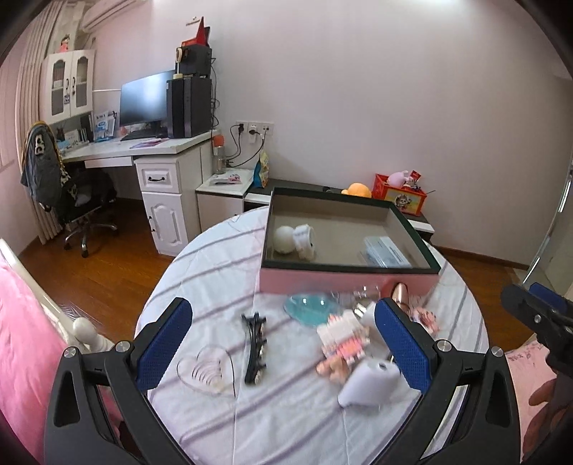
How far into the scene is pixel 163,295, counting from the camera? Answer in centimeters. 27.0 cm
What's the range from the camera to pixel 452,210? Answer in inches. 54.9 in
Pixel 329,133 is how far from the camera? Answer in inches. 50.5 in
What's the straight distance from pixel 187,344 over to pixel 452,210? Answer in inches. 76.2 in
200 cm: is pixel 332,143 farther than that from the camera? No
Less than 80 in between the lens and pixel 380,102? Yes
